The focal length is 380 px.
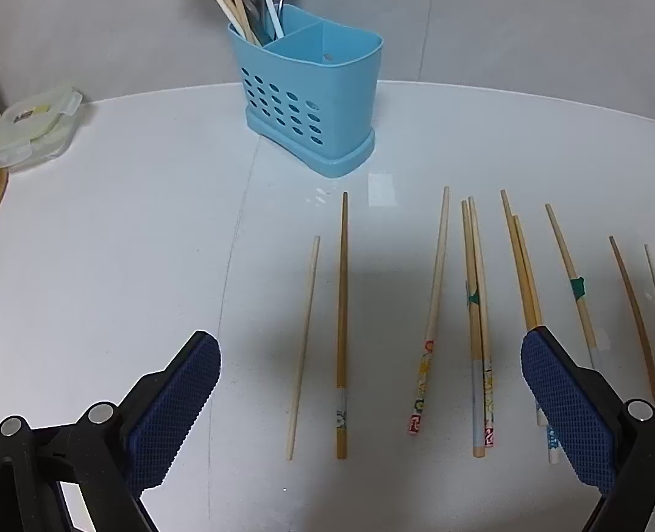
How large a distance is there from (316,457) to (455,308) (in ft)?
0.552

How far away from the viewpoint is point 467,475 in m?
0.238

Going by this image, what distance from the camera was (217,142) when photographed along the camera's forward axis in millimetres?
419

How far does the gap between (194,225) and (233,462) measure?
8.88 inches

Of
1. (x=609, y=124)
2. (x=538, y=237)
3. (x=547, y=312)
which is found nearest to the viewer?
(x=547, y=312)

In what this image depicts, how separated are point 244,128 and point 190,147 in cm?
7.1

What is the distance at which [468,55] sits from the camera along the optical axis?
41.1cm

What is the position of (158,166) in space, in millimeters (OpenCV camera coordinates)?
(-204, -113, 404)

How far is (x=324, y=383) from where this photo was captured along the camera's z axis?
28.2cm

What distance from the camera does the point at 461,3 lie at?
34.8 centimetres

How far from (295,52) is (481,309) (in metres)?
0.300

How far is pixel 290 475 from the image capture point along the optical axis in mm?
248

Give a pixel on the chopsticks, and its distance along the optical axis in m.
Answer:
[437,297], 0.310 m

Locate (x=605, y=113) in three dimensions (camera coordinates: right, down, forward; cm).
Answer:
(43.7, -23.7, 43.7)

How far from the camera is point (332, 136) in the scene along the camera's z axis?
339 millimetres

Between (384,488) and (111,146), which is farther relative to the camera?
(111,146)

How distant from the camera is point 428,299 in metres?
0.312

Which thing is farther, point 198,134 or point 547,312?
point 198,134
